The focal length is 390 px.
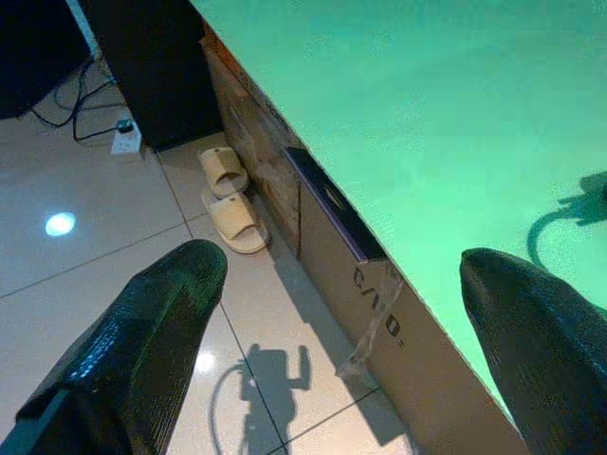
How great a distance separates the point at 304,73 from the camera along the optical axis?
34.2 centimetres

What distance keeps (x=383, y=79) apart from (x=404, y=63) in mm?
35

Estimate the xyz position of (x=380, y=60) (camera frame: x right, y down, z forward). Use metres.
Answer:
(0.069, -0.154, 0.360)

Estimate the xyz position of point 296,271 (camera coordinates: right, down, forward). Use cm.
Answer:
(-2.3, 10.0, 87.2)

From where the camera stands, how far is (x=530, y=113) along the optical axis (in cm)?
32.2

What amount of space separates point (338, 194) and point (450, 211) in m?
0.075

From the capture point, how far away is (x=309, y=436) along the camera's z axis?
70.9 centimetres

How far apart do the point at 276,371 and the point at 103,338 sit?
2.474 feet

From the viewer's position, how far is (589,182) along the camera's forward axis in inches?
10.92

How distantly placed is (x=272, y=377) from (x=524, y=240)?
62.6cm

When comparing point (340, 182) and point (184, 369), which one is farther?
point (340, 182)

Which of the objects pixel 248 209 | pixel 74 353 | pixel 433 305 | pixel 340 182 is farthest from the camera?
pixel 248 209

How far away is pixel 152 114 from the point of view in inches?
37.11

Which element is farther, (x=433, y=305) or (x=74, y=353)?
(x=433, y=305)

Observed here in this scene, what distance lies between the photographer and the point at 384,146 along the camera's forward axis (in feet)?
0.952

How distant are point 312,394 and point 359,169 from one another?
595mm

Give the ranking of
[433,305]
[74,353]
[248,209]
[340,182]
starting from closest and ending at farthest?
[74,353]
[433,305]
[340,182]
[248,209]

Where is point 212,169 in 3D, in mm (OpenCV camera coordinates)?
(-223, -137, 931)

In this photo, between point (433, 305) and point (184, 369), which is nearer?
point (184, 369)

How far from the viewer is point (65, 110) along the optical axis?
116.9 cm

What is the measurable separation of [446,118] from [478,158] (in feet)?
0.157

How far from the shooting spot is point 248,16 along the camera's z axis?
401mm

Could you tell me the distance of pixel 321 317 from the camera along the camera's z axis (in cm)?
82.0
